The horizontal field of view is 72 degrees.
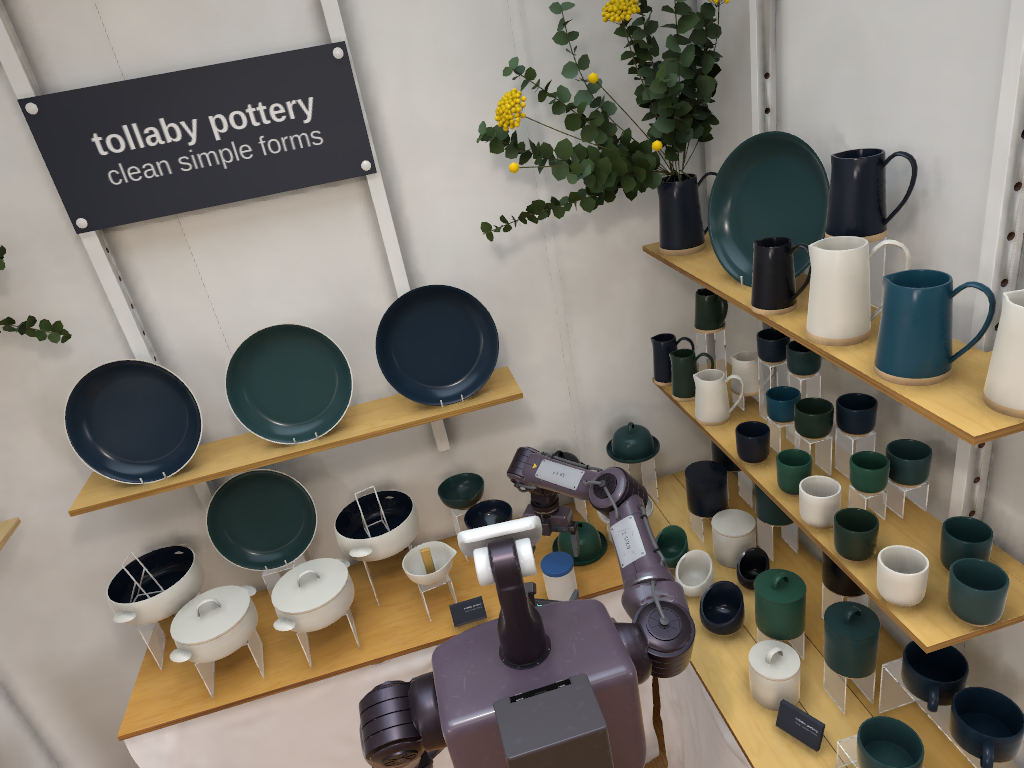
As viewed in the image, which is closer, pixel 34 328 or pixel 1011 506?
pixel 1011 506

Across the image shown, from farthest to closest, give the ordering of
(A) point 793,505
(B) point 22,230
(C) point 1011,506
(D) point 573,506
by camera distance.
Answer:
(D) point 573,506, (B) point 22,230, (A) point 793,505, (C) point 1011,506

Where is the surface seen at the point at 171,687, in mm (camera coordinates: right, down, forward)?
(-854, 761, 1752)

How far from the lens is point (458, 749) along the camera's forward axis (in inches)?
38.60

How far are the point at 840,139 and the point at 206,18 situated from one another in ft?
4.215

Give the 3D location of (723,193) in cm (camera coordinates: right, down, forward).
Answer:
(44.0, -39.7, 145.4)

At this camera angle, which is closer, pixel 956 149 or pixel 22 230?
pixel 956 149

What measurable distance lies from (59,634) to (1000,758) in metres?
2.202

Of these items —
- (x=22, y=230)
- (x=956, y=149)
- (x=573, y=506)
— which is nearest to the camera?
(x=956, y=149)

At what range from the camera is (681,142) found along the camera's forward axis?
1531mm

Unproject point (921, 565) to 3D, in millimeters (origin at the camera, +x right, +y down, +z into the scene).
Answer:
(620, 275, 1057)

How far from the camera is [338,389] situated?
66.80 inches

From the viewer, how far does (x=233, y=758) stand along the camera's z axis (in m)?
1.767

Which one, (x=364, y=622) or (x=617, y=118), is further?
(x=364, y=622)

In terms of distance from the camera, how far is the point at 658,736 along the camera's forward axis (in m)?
2.226

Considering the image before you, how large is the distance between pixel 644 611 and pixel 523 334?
92.5 centimetres

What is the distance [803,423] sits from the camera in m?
1.316

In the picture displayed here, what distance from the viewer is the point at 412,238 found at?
1722 millimetres

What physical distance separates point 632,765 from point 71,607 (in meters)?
1.633

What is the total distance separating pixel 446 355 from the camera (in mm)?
1730

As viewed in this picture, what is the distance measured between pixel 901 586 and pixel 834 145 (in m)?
0.788

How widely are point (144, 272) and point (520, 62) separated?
3.272ft

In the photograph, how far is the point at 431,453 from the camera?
1.973m
